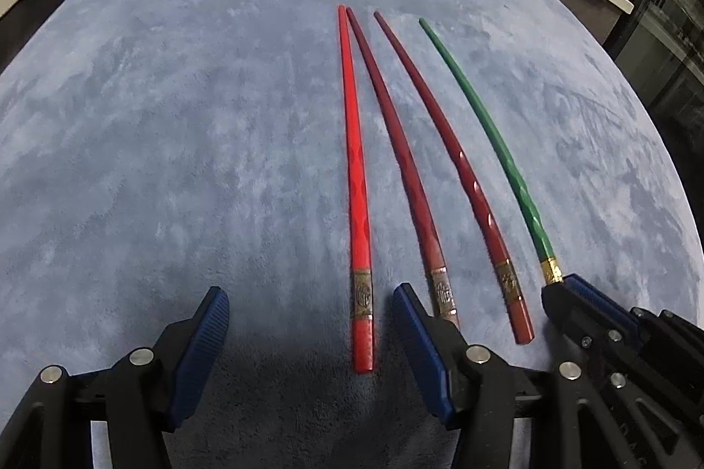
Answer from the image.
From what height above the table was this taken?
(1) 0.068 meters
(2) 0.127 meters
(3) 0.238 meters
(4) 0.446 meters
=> (2) 0.127 meters
